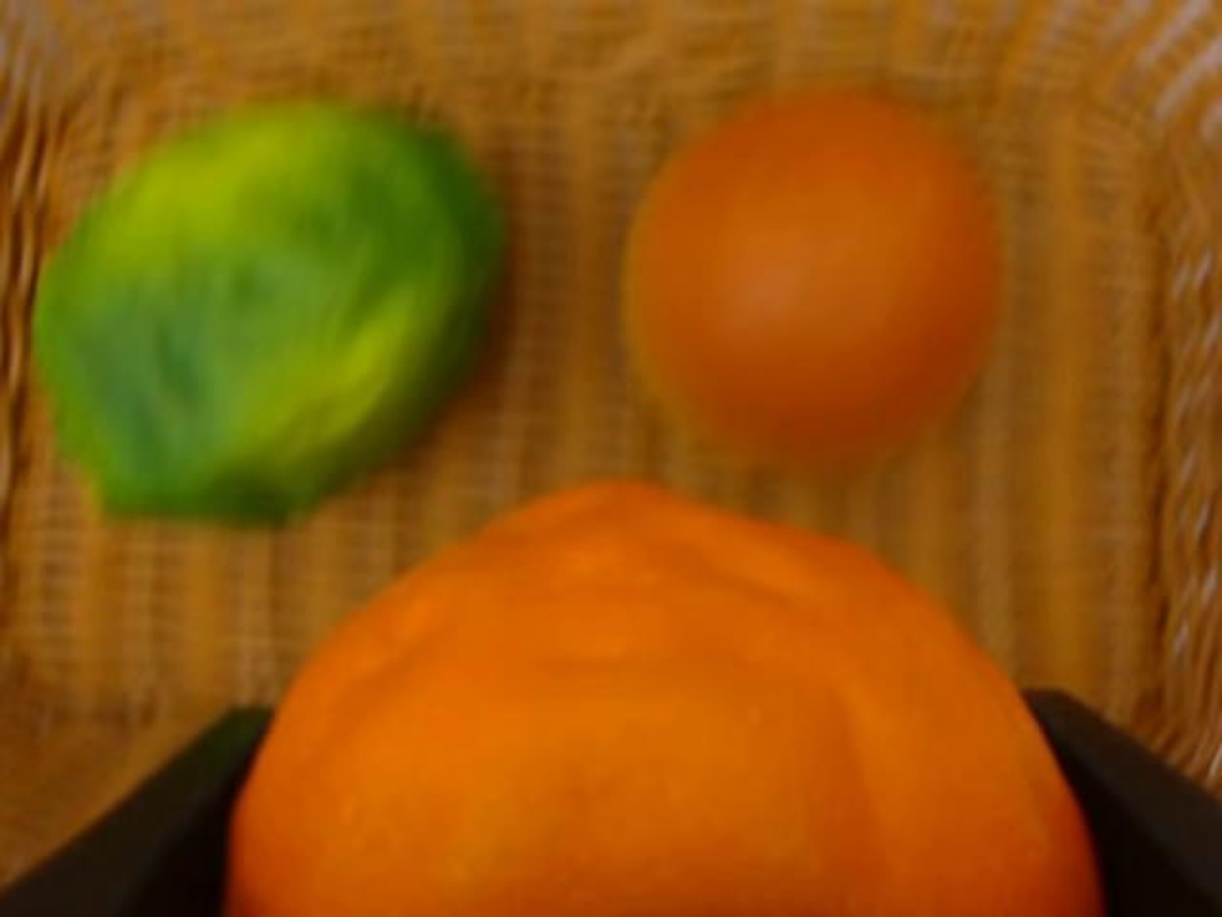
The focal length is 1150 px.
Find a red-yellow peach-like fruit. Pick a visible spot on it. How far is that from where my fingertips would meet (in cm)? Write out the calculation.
Where the fingertips would meet: at (653, 762), depth ~ 12.0 cm
Red-yellow peach-like fruit: at (812, 268), depth ~ 17.7 cm
Forward = object depth - fingertip depth = 17.7 - 12.0 = 5.7 cm
Right of the fingertips ~ 2.7 cm
Down from the fingertips ~ -6.1 cm
Straight-line distance = sqrt(forward**2 + right**2 + down**2) = sqrt(5.7**2 + 2.7**2 + (-6.1)**2) = 8.8 cm
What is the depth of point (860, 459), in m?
0.20
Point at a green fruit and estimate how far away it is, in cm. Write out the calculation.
Position in the image: (258, 308)
Edges: (70, 457), (465, 157)
Span in the image = sqrt((465 - 70)**2 + (457 - 157)**2) = 496 px
Physical span ~ 8.2 cm
Depth = focal length * physical span / span in the image = 1150 * 8.2 / 496 = 19.0 cm
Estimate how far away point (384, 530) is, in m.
0.24
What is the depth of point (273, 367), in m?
0.18
